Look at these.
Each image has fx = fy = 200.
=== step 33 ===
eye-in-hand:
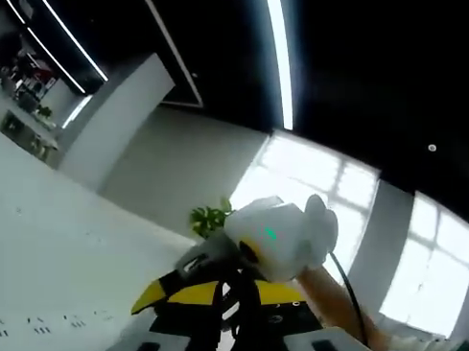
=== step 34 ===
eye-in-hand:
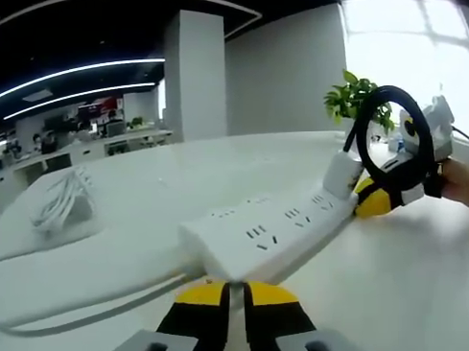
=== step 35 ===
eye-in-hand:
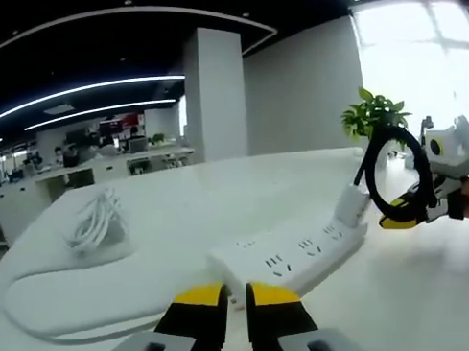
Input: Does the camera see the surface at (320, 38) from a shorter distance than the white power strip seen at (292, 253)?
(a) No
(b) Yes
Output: (a)
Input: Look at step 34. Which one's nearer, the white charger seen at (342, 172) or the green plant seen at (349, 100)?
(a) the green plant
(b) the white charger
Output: (b)
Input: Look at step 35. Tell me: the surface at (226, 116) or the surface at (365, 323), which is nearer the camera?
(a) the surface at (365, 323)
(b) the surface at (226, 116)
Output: (a)
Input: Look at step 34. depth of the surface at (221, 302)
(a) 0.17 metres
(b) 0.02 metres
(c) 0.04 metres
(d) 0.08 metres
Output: (d)
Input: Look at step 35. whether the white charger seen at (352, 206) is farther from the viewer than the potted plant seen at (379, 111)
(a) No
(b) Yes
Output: (a)
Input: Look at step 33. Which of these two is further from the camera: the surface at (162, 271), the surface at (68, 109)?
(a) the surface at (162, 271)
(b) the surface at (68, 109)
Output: (b)
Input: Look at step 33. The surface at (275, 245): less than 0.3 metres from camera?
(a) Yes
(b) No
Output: (a)
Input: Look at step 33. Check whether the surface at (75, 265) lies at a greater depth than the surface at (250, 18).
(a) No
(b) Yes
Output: (a)
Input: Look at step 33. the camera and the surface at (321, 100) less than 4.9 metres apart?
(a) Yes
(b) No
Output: (a)
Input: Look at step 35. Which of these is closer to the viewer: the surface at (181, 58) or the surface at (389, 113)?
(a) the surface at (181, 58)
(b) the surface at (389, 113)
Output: (b)
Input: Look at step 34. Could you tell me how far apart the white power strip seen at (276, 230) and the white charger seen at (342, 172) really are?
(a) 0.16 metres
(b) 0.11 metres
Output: (b)
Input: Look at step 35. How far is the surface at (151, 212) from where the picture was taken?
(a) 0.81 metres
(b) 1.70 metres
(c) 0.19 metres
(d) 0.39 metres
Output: (d)
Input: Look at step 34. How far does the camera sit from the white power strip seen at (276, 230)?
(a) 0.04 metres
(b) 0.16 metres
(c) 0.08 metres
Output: (b)
